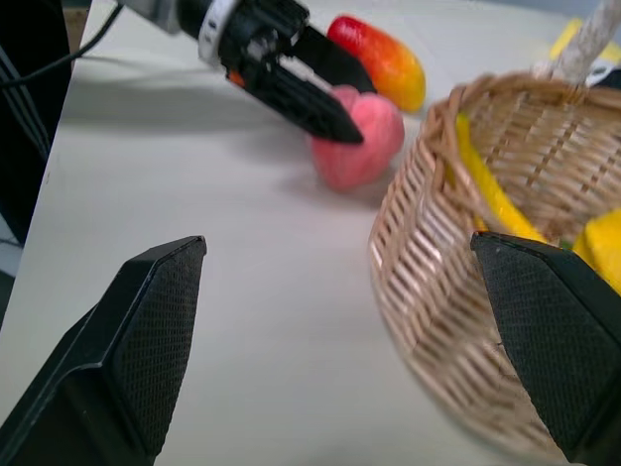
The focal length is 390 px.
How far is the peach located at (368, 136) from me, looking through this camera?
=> 0.257 m
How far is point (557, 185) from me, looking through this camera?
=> 0.295 m
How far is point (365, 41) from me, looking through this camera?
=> 0.355 m
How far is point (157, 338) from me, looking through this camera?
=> 0.070 m
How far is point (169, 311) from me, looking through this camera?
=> 0.076 m
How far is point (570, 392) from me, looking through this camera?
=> 0.068 m
